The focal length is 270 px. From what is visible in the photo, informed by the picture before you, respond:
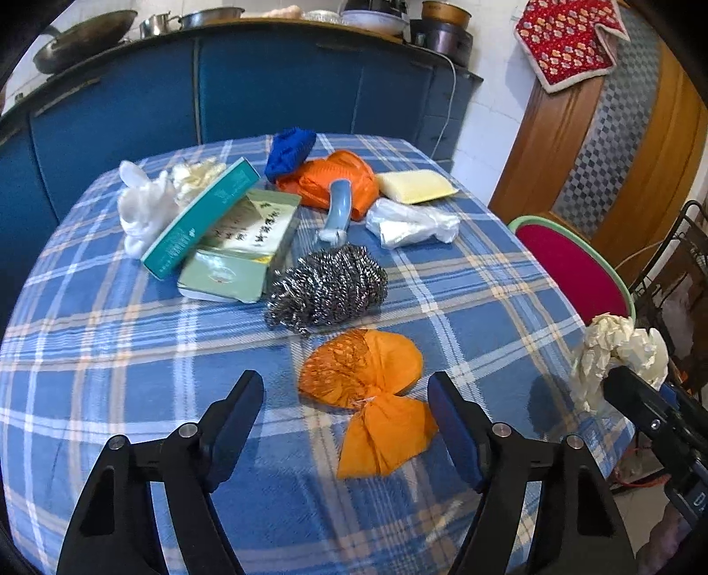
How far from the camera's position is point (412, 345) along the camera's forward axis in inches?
5.23

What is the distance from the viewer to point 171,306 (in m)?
0.152

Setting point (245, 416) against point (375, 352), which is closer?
point (245, 416)

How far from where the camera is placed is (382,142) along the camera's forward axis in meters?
0.402

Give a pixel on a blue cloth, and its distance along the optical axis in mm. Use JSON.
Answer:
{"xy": [290, 148], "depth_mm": 198}

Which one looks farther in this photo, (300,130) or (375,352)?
(300,130)

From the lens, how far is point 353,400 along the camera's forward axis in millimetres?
116

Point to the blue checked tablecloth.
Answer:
(111, 354)

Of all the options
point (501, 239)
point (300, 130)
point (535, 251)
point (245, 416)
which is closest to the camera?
point (245, 416)

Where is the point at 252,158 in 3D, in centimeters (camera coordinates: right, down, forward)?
(-12.6, -19.0, 30.8)

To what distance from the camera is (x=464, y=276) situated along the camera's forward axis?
201 mm

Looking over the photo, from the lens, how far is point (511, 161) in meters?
0.993

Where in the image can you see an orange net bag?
(372, 389)

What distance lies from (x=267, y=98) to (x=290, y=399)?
66.9 centimetres

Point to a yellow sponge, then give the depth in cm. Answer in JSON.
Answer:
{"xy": [416, 186], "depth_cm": 25.6}

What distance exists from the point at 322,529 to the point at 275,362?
8.8cm

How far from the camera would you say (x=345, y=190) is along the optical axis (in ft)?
0.686

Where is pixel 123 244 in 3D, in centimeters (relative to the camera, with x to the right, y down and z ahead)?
(-20.7, -5.3, 18.4)

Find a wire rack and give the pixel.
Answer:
[682,266]

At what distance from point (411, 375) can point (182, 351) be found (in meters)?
0.124

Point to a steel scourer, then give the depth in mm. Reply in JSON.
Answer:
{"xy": [328, 288], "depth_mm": 133}

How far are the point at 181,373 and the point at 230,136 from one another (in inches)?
23.85

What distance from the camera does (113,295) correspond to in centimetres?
14.9
